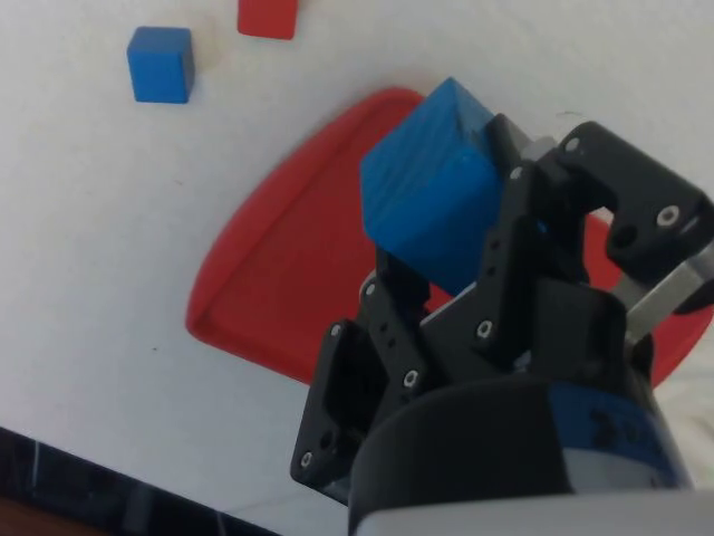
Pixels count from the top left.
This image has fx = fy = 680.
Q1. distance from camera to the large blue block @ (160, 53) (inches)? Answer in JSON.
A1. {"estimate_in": 13.8}

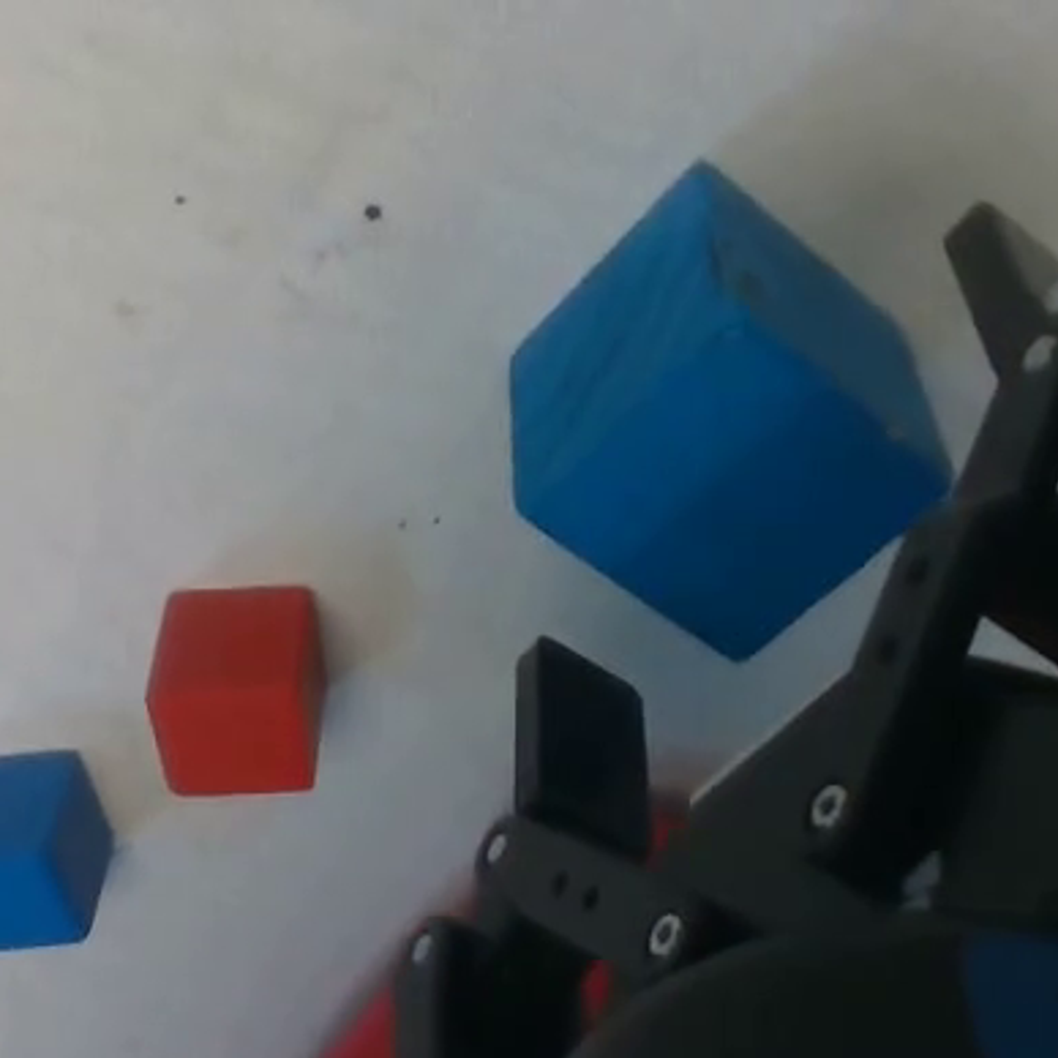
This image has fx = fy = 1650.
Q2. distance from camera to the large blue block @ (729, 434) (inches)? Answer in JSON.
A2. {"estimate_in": 9.7}

